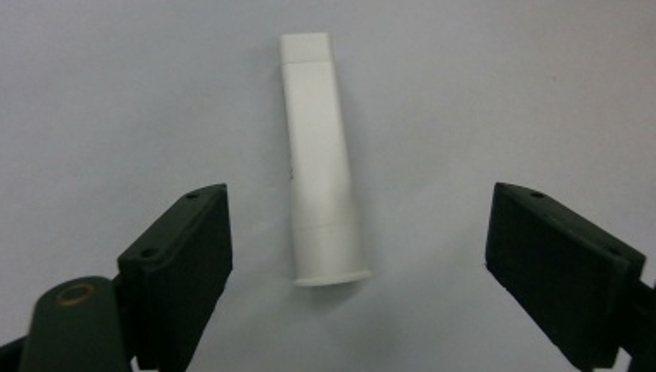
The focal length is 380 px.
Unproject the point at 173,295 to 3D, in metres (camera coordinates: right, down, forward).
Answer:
(-0.027, 0.019, 0.067)

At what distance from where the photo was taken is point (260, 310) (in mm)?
138

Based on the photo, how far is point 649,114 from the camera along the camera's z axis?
168 mm

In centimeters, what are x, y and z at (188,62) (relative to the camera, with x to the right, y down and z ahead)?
(-5.6, -5.0, 15.0)

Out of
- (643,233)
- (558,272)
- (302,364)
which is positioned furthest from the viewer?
(643,233)

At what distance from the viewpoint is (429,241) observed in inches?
5.83

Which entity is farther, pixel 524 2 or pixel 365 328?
pixel 524 2

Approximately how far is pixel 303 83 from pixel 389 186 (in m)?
0.053

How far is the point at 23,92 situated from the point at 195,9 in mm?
73

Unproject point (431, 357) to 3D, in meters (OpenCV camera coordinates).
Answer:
(0.039, 0.065, 0.141)

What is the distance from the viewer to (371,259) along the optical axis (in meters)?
0.145

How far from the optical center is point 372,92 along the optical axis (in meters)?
0.156

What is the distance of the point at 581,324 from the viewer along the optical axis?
0.071 m

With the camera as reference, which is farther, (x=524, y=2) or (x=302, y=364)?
(x=524, y=2)

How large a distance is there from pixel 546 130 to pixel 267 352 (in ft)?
0.481

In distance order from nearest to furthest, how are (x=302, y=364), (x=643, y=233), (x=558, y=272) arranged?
(x=558, y=272)
(x=302, y=364)
(x=643, y=233)

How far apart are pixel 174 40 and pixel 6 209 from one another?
0.288 ft

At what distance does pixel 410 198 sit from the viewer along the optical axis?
150 millimetres

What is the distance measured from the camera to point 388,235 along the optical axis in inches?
5.79

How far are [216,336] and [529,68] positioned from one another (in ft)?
0.563

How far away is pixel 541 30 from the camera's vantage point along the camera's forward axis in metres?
0.169

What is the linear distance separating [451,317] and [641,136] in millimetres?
120

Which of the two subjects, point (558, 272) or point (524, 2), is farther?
point (524, 2)
